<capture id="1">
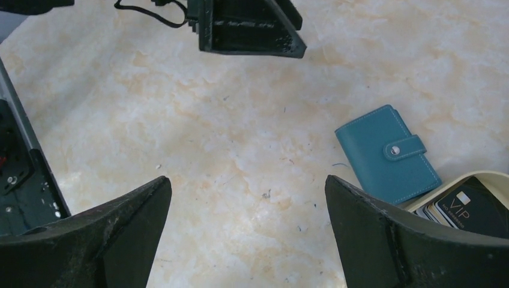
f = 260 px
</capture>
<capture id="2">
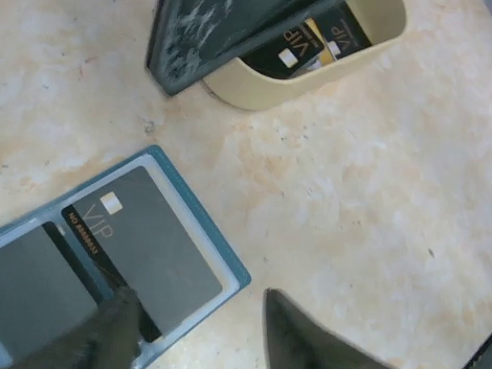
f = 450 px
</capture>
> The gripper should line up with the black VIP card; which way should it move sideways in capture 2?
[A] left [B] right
A
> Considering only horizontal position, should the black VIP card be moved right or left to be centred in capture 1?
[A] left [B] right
A
